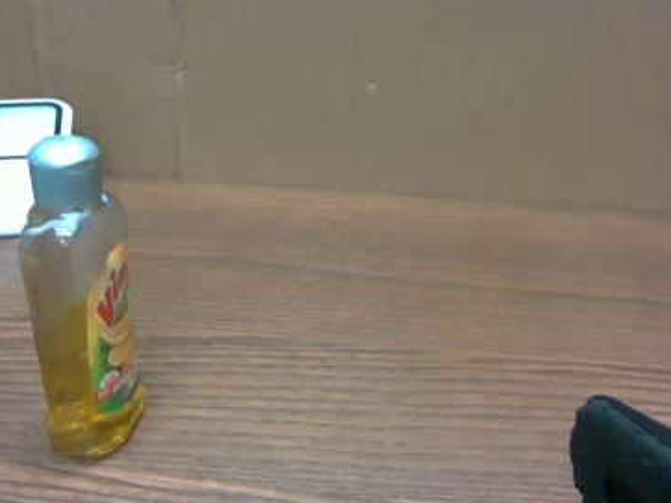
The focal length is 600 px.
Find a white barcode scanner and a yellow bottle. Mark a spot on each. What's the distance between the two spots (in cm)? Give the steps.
White barcode scanner: at (13, 123), depth ~ 54.7 cm
Yellow bottle: at (75, 232), depth ~ 27.1 cm
Offset in the image plane ~ 17.6 cm
Depth offset = 54.7 - 27.1 = 27.6 cm
Straight-line distance = sqrt(offset in the image plane**2 + depth offset**2) = sqrt(17.6**2 + 27.6**2) = 32.7 cm
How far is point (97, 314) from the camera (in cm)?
28.6
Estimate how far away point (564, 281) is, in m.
0.488
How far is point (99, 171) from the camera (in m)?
0.276
